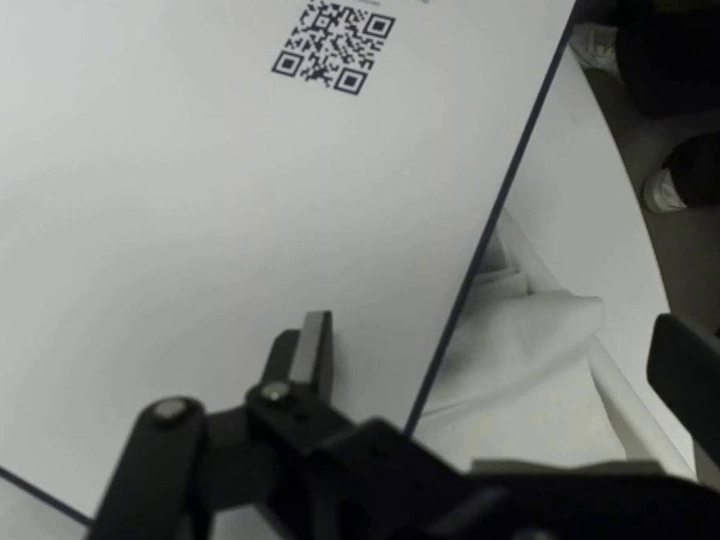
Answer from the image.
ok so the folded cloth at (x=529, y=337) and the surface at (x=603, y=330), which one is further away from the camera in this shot That would be the surface at (x=603, y=330).
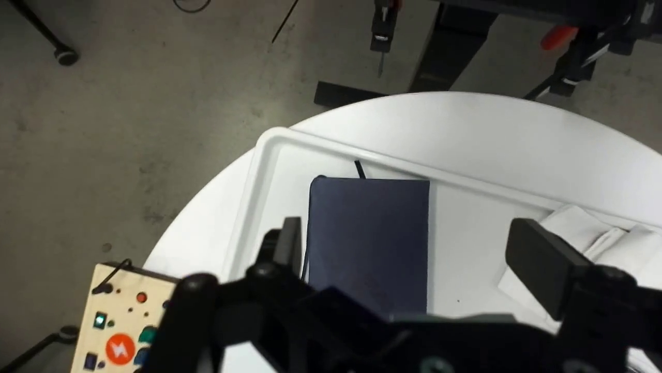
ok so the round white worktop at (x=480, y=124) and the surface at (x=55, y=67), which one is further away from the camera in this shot That would be the surface at (x=55, y=67).
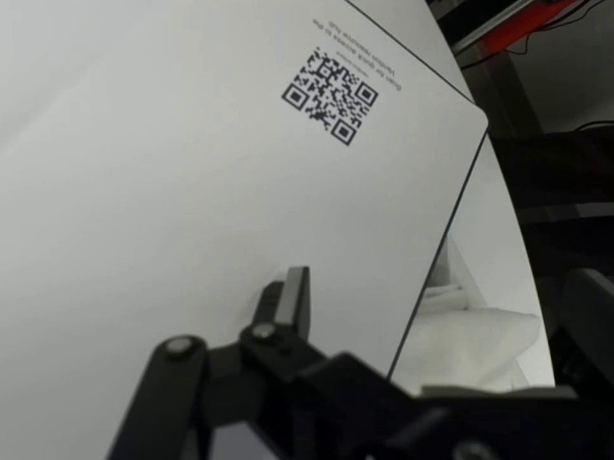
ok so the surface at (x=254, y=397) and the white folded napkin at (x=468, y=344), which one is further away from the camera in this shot That would be the white folded napkin at (x=468, y=344).
